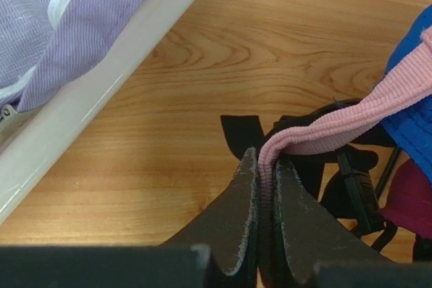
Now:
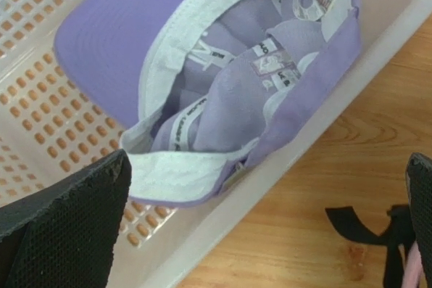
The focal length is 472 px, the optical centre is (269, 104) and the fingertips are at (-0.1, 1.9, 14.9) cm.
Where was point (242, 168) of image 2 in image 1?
[15, 113]
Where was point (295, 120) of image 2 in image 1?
[103, 22]
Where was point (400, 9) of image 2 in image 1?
out of view
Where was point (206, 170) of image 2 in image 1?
out of view
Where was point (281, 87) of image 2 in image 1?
out of view
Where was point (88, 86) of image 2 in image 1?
out of view
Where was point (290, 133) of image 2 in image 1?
[97, 46]
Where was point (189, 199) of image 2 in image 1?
out of view
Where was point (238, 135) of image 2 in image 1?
[9, 59]
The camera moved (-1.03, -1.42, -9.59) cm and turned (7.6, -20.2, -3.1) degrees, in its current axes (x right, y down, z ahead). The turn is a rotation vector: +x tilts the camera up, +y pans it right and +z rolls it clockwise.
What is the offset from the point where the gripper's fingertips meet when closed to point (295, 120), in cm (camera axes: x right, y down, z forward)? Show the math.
In image 1: (103, 22)
Lens distortion: small
Without the rotation = (103, 22) rotated by (-7.6, 20.2, 3.1) degrees = (280, 85)
Parallax in y = 85 − 120 = -35 px
Pixels from centre = 85 − 104 = -19 px
Depth = (focal length × move down − pixels from centre × move ahead) ÷ parallax = (472 × (-1.42) − (-19) × (-9.59)) ÷ (-35) = (-670.24 − 182.21) ÷ (-35) = -852.45 ÷ (-35) = 24.4 cm
Right of the camera = (x − centre x) × depth ÷ focal length = (295 − 269) × 24.4 ÷ 472 = 1.3 cm
Down from the camera = (y − centre y) × depth ÷ focal length = (120 − 104) × 24.4 ÷ 472 = 0.8 cm
From the fingertips = (right, down, depth) − fingertips = (1.3, 0.8, 24.4) − (-0.1, 1.9, 14.9) = (1.4, -1.1, 9.5) cm
Is that point where the fingertips would close? no
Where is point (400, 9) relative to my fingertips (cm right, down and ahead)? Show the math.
In image 1: out of view, so can't triangulate
Depth by eye ≈ 33.3 cm
Right of the camera = (x − centre x) × depth ÷ focal length = (400 − 269) × 33.3 ÷ 472 = 9.2 cm
Down from the camera = (y − centre y) × depth ÷ focal length = (9 − 104) × 33.3 ÷ 472 = -6.7 cm
From the fingertips = (right, down, depth) − fingertips = (9.2, -6.7, 33.3) − (-0.1, 1.9, 14.9) = (9.3, -8.6, 18.4) cm
Is that point where the fingertips would close? no
